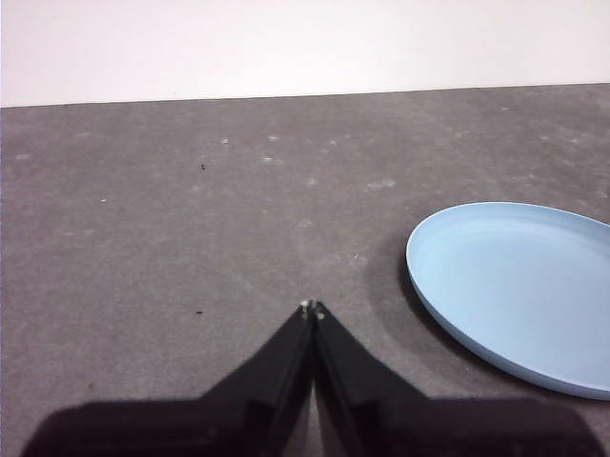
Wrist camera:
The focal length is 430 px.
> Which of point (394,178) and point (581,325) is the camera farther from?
Point (394,178).
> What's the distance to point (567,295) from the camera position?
31.5 centimetres.
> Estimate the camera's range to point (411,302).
30.9 centimetres.
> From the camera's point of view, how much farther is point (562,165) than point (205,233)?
15.4 centimetres.
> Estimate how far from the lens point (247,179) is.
46.9 centimetres.
